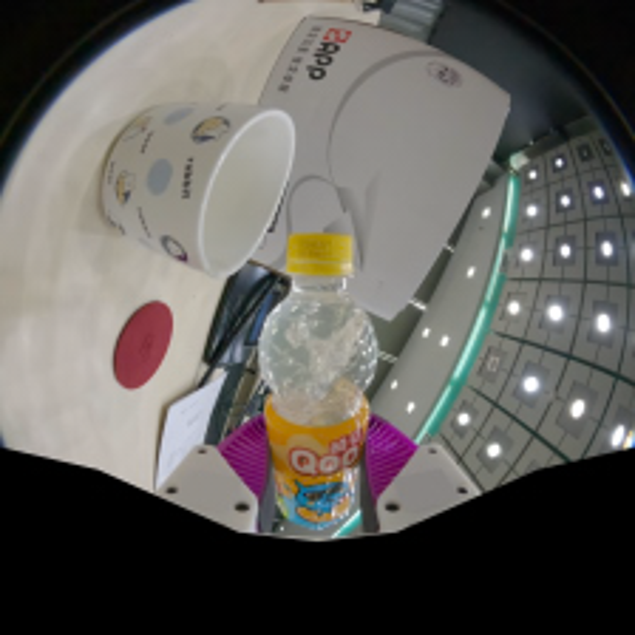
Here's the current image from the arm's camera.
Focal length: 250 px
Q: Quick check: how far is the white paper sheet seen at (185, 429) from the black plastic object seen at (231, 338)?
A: approx. 18.3 cm
